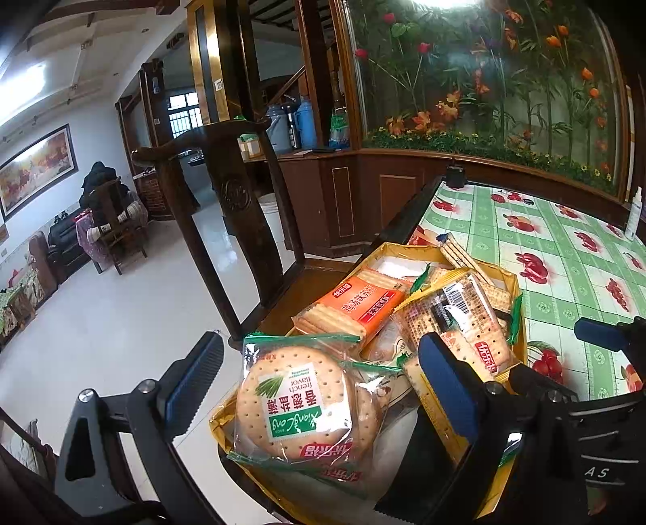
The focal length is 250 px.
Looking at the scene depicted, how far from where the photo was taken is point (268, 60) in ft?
10.160

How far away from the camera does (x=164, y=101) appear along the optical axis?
7.528ft

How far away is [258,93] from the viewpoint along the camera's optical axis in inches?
66.92

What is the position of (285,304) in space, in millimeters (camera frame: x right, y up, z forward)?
(-98, -107, 701)

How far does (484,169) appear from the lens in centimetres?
103.9

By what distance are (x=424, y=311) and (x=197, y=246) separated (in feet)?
1.471

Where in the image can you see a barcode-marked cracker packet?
(464, 318)

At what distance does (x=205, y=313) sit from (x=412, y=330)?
150.2 cm

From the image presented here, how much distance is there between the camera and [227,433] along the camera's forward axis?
0.442 ft

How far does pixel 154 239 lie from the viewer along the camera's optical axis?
104.99 inches

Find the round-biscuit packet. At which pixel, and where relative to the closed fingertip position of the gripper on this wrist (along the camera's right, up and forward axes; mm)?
[299,408], offset (-12, -46, -5)

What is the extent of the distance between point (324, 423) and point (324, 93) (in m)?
1.715

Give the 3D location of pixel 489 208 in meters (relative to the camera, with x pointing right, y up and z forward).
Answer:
(0.406, 0.141, 0.485)

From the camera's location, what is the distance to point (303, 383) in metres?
0.135

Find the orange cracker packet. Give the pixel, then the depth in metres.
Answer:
(359,304), 0.210 metres

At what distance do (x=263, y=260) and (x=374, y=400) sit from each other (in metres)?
0.559

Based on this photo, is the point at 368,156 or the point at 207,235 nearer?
the point at 368,156

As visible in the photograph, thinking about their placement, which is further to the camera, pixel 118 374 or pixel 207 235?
pixel 207 235

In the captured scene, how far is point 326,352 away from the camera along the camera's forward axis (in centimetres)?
14.9

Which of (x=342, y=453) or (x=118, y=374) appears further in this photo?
(x=118, y=374)
